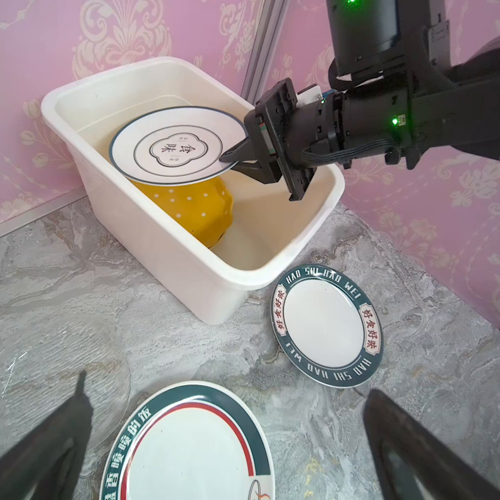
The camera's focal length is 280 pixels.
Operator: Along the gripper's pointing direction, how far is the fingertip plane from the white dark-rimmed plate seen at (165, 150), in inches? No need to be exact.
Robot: 12 in.
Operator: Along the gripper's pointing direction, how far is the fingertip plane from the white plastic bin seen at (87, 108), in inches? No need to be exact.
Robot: 13 in.
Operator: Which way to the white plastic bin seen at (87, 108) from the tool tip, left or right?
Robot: Left.
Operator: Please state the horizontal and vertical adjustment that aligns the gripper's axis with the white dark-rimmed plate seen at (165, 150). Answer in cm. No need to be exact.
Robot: Left by 7 cm and up by 3 cm.
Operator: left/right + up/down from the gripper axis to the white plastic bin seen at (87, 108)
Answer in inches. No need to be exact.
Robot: Left by 7 in and up by 3 in.
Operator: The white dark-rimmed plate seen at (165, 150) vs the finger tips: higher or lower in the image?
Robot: Higher.
